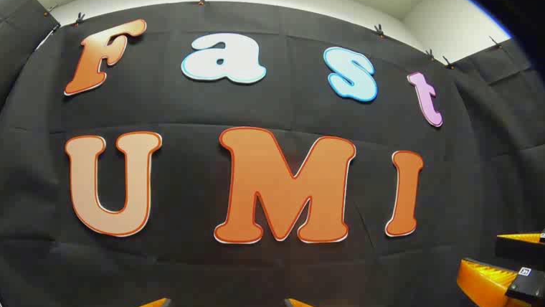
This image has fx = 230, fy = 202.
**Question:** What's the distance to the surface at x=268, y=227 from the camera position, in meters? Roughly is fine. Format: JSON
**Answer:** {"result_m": 0.55}

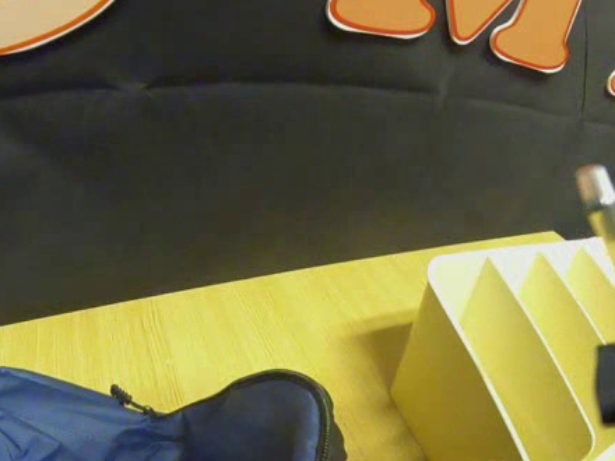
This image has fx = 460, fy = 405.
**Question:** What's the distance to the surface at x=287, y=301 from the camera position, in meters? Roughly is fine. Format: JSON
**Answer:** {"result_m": 0.61}

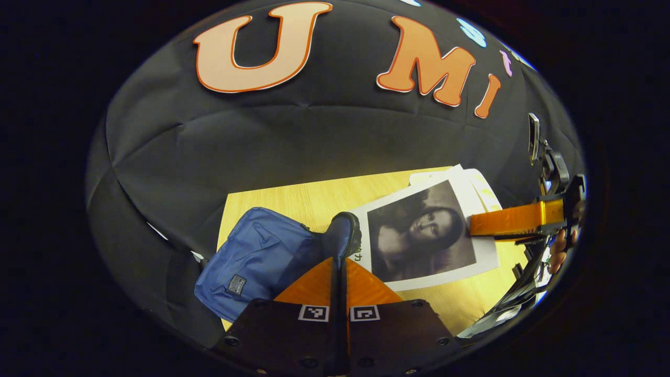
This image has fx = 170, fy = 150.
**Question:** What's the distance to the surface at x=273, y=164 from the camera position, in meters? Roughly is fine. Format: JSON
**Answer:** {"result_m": 0.50}

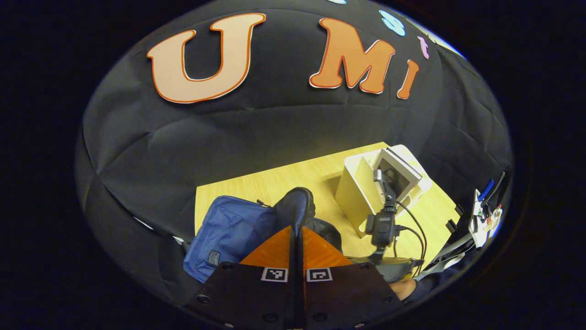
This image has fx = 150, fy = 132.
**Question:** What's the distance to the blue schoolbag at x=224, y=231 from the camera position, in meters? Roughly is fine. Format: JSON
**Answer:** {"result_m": 0.34}

